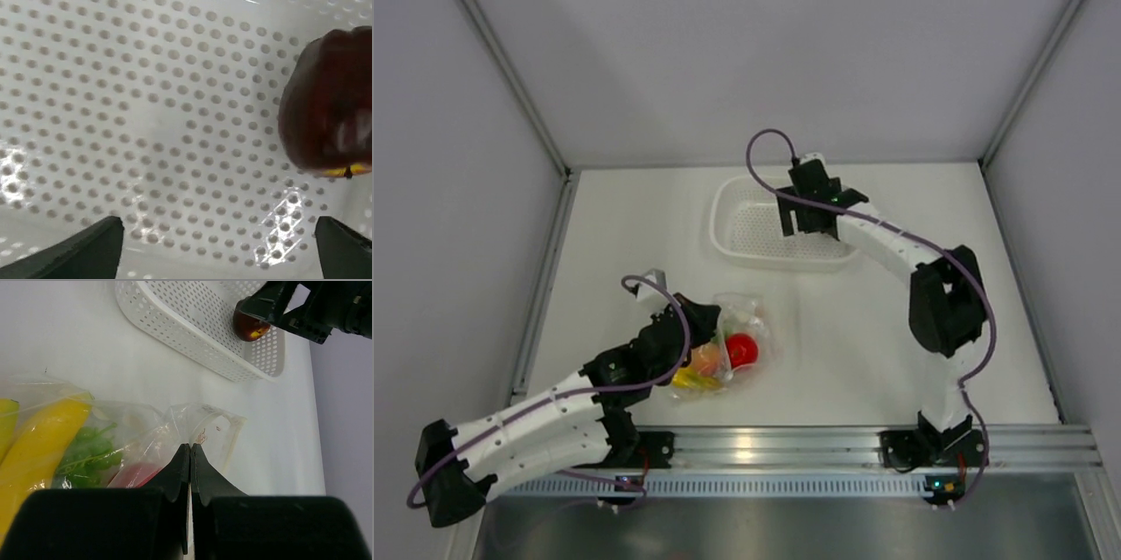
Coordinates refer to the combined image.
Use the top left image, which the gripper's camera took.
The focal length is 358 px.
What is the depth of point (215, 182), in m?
0.25
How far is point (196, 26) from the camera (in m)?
0.24
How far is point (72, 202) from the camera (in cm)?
24.5
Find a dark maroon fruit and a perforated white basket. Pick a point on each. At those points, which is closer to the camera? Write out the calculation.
Dark maroon fruit: at (347, 100), depth ≈ 16.6 cm
Perforated white basket: at (73, 91), depth ≈ 23.8 cm
Depths: 16.6 < 23.8
Answer: dark maroon fruit
